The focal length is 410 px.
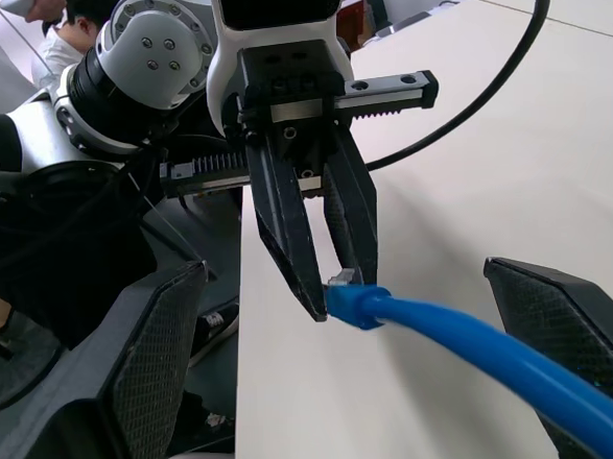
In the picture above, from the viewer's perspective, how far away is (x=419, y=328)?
0.08m

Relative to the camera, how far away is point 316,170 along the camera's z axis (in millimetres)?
163

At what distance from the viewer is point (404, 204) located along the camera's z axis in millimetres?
317

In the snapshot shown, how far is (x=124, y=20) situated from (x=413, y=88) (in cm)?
14.7

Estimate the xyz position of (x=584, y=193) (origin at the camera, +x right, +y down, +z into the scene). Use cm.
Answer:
(17.8, -2.3, 26.4)

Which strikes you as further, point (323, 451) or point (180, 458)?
point (180, 458)

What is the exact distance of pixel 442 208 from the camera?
299 millimetres

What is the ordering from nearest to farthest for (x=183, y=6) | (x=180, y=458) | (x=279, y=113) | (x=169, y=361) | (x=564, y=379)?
1. (x=564, y=379)
2. (x=169, y=361)
3. (x=279, y=113)
4. (x=183, y=6)
5. (x=180, y=458)

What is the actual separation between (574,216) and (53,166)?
0.32 metres

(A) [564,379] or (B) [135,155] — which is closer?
(A) [564,379]

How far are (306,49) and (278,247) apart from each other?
7.8cm

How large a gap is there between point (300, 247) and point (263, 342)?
0.556ft

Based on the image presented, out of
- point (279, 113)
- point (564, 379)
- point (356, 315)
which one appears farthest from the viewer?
point (279, 113)

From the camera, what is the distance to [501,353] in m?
0.06

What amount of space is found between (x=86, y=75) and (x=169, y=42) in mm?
60

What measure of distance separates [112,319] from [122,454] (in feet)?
0.07

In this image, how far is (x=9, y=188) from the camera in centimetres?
24.1

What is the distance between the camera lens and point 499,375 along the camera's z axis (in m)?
0.06

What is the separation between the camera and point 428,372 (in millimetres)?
211

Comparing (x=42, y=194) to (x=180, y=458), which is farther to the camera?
(x=180, y=458)

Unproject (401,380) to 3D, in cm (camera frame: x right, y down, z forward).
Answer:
(5.0, 7.9, 21.3)

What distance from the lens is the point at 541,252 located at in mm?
242

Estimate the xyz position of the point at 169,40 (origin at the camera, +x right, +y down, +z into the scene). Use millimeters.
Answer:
(-68, -95, 206)
